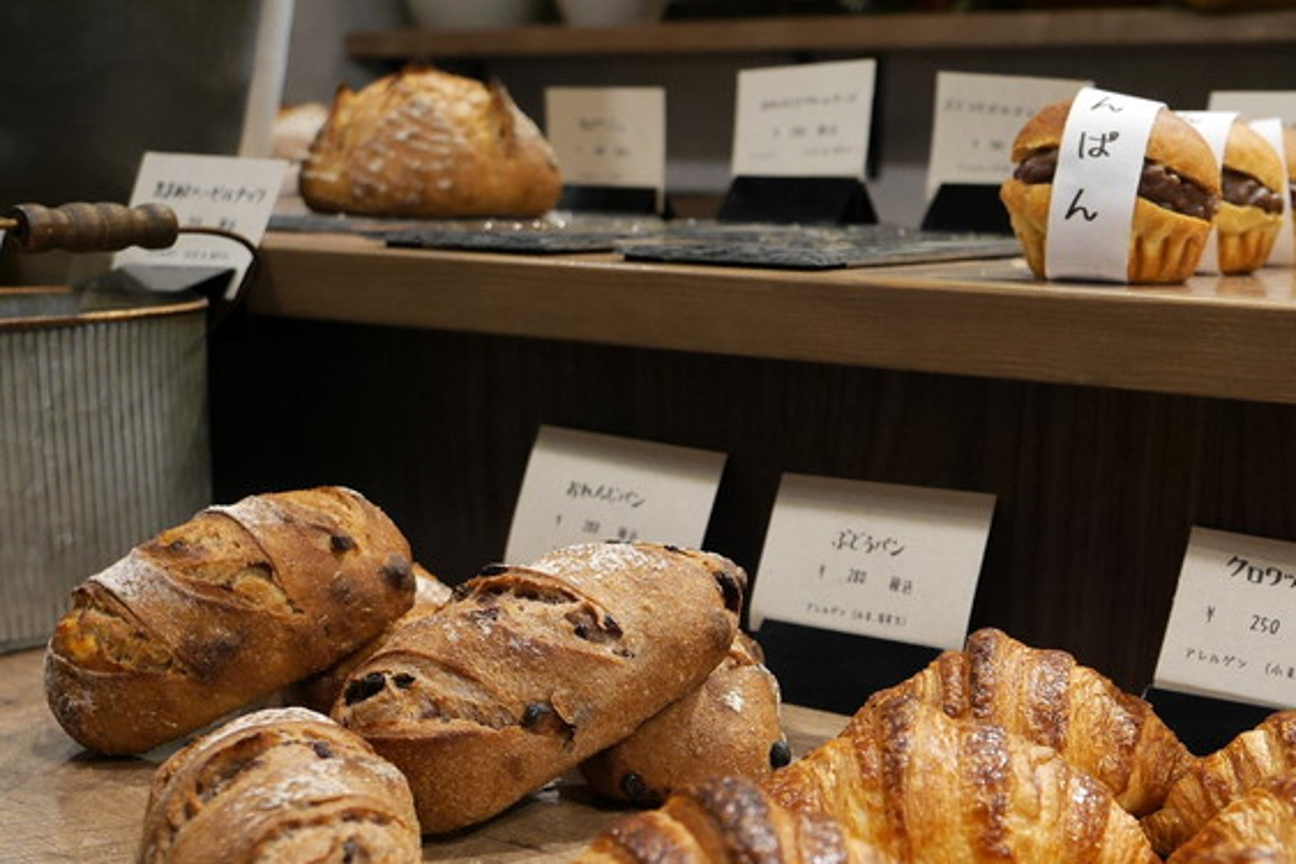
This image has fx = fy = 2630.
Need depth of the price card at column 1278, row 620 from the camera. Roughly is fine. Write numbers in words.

Nine hundred thirty-five millimetres.

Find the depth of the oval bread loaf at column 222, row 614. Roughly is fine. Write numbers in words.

Nine hundred nineteen millimetres.

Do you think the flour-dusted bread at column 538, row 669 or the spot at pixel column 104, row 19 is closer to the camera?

The flour-dusted bread at column 538, row 669.

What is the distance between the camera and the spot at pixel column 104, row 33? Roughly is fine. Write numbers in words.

One thousand sixty-four millimetres.

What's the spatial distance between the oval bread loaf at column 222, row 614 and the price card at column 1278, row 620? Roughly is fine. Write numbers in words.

Three hundred seventy-two millimetres.

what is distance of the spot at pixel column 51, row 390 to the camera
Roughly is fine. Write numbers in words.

One thousand forty-five millimetres.

